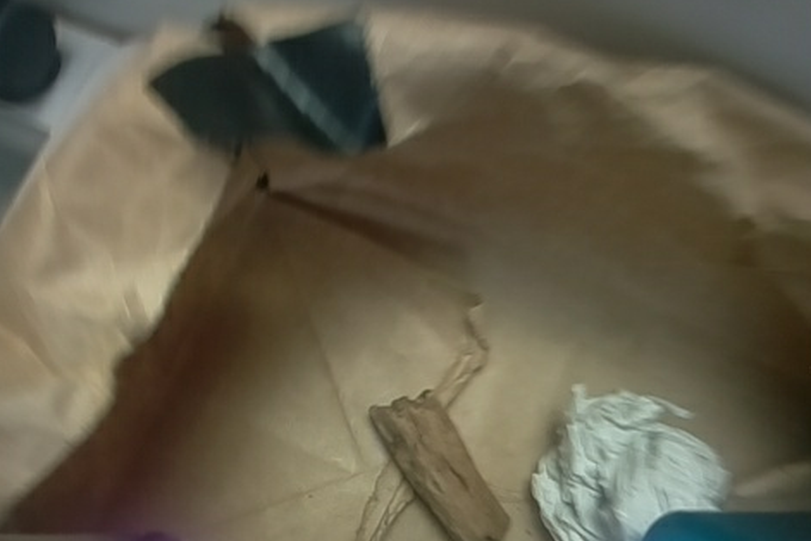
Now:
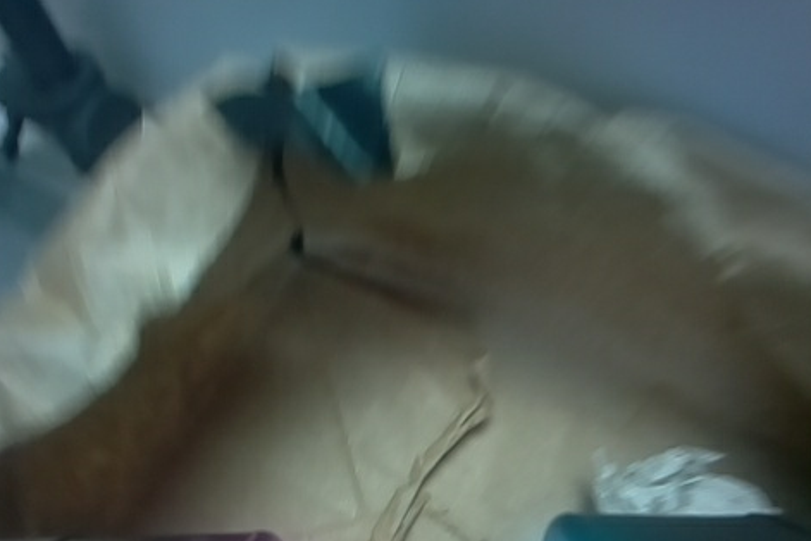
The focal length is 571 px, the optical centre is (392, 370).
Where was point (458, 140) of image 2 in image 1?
[463, 97]
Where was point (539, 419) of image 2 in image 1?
[536, 356]
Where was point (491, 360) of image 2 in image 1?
[486, 304]
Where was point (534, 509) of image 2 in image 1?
[535, 447]
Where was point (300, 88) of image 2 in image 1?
[262, 42]
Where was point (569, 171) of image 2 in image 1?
[590, 125]
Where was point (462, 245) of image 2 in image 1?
[450, 176]
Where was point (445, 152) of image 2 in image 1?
[447, 112]
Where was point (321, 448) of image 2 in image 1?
[313, 405]
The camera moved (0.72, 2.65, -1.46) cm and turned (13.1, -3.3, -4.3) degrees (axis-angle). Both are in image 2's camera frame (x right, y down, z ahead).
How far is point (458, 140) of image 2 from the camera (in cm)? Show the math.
Same point in image 1: (463, 97)
Lens distortion: small
Without the rotation = (463, 97) rotated by (-13.1, 3.3, 4.3) degrees = (504, 249)
Disparity in y = 249 - 140 = 109 px
Pixels from centre = 249 - 370 = -121 px
Depth = (focal length · move down - pixels from centre · move ahead) / disparity = (571 · 2.65 - (-121) · (-1.46)) / 109 = (1513.15 - 176.66) / 109 = 1336.49 / 109 = 12.3 cm
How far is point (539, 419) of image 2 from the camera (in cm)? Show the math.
Same point in image 1: (536, 356)
Lens distortion: small
Without the rotation = (536, 356) rotated by (-13.1, 3.3, 4.3) degrees = (571, 502)
Disparity in y = 502 - 419 = 83 px
Pixels from centre = 502 - 370 = 132 px
Depth = (focal length · move down - pixels from centre · move ahead) / disparity = (571 · 2.65 - 132 · (-1.46)) / 83 = (1513.15 - (-192.72)) / 83 = 1705.87 / 83 = 20.6 cm
